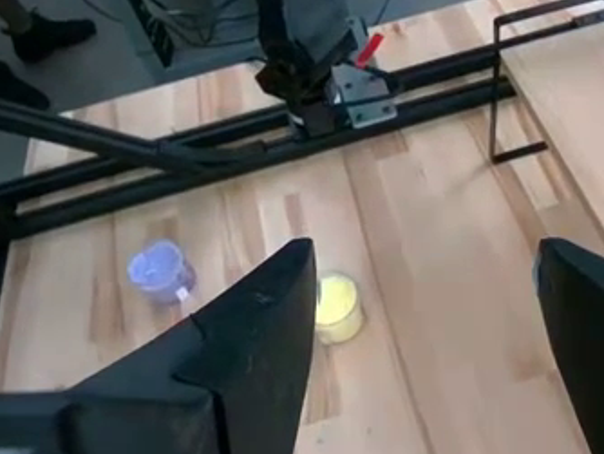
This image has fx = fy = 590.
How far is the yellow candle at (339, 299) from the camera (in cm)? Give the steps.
True size ≈ 5.8 cm
Edges: (339, 274), (339, 342)
Size in the image = 342 − 274 = 68 px
Depth = focal length × true size / size in the image = 590 × 5.8 / 68 = 50.3 cm
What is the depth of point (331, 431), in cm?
46.8
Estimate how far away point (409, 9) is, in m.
2.150
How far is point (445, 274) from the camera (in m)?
0.541
